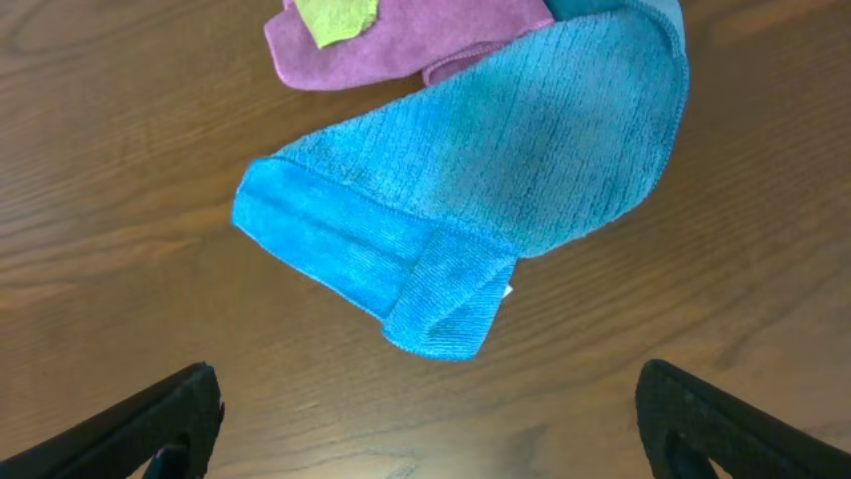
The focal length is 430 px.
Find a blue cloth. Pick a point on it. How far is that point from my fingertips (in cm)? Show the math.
Where the fingertips would meet: at (420, 396), depth: about 9.5 cm
Blue cloth: at (435, 190), depth: about 26.7 cm
Ahead = object depth - fingertip depth = 26.7 - 9.5 = 17.2 cm
Right of the fingertips: about 0.9 cm
Down from the fingertips: about -6.3 cm
Straight-line distance = sqrt(ahead^2 + right^2 + down^2) = sqrt(17.2^2 + 0.9^2 + (-6.3)^2) = 18.3 cm
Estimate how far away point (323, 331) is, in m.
0.277
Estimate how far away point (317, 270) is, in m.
0.282
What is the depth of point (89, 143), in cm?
34.5
